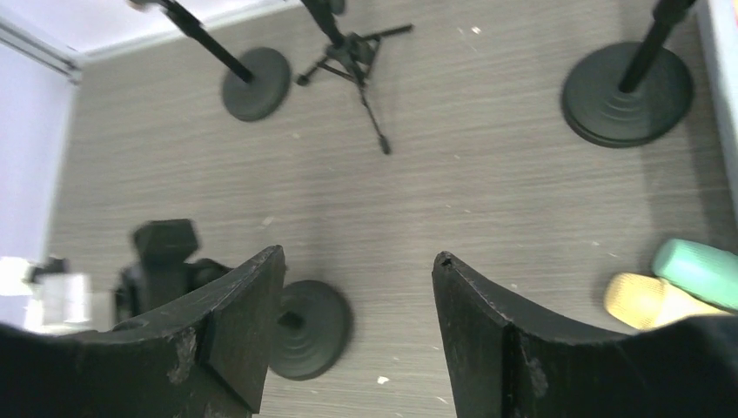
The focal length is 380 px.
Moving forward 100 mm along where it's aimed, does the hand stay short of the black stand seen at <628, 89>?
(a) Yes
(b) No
a

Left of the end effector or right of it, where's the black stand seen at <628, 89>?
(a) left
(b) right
b

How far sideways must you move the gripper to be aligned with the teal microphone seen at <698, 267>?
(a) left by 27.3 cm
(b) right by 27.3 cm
b

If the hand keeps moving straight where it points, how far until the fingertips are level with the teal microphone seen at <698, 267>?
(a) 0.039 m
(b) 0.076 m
b

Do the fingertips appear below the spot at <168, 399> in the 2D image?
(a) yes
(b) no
b

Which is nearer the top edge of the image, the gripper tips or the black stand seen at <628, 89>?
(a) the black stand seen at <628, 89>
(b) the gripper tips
a

